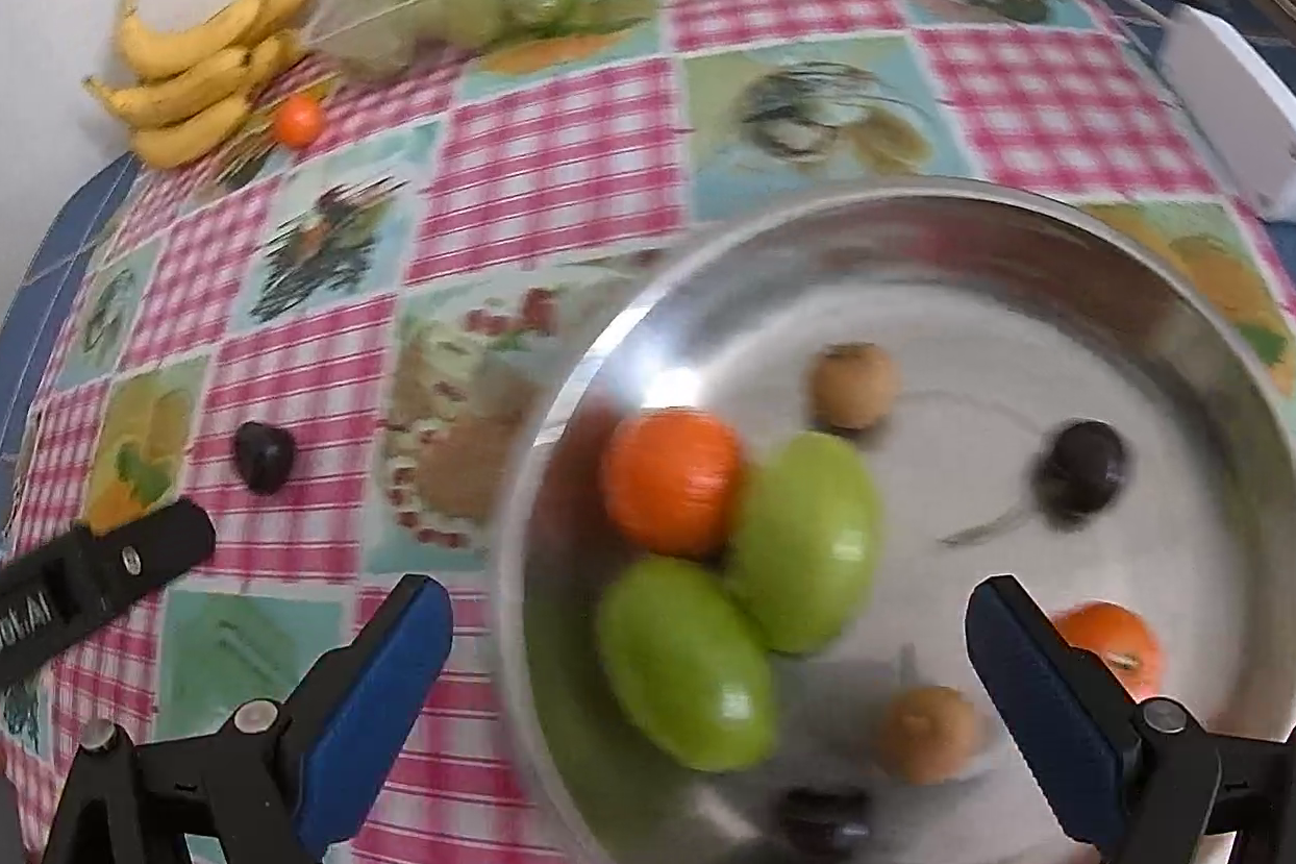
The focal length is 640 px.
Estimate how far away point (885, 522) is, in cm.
17.5
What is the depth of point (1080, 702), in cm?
6.9
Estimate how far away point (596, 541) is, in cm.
17.5
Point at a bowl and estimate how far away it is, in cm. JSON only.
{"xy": [917, 228], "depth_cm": 19.2}
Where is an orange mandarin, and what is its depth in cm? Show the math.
Position in the image: (672, 484)
Edge pixels: (651, 552), (686, 408)
Size in pixels = sqrt((686 - 651)^2 + (552 - 408)^2) = 148 px
Physical size ≈ 3.8 cm
Depth = focal length * physical size / size in pixels = 640 * 3.8 / 148 = 16.4 cm
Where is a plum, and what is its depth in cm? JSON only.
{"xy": [266, 458], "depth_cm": 20.0}
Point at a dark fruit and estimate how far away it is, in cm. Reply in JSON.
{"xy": [823, 817], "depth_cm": 12.5}
